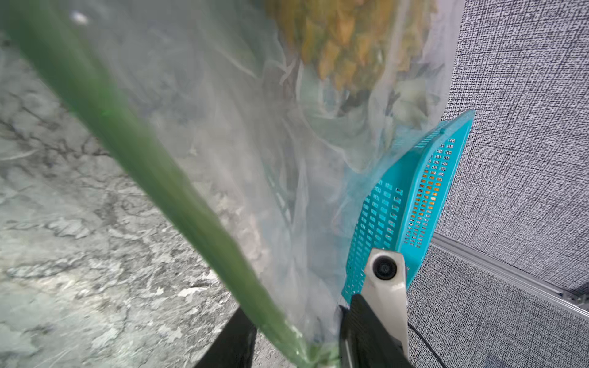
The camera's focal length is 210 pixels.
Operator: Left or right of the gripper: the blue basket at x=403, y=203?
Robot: Right
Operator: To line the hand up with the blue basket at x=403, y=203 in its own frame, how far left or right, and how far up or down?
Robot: Right by 0.111 metres; down by 0.028 metres
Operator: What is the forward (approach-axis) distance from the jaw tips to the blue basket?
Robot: Approximately 0.130 metres
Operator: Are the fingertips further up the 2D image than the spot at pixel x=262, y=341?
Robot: Yes
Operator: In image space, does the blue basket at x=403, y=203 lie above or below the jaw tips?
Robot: Above
